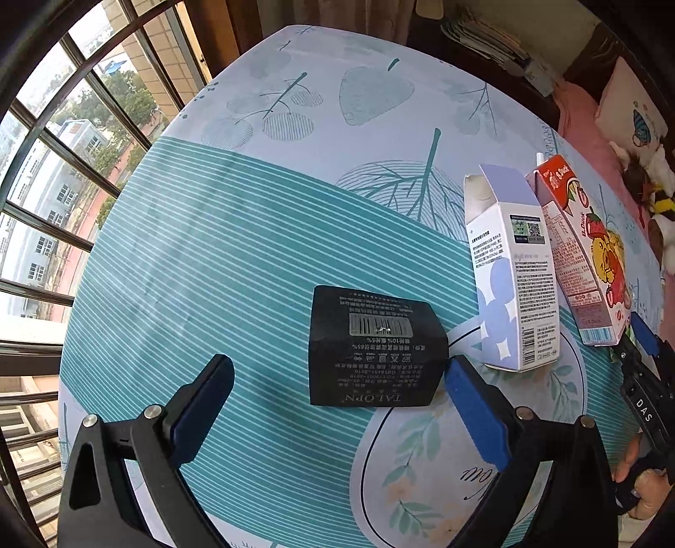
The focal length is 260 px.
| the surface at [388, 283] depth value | 0.135m |
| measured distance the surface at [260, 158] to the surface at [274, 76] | 0.097m |
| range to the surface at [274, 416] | 0.121m |
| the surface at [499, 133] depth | 0.160m |
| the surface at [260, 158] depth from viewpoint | 0.147m |
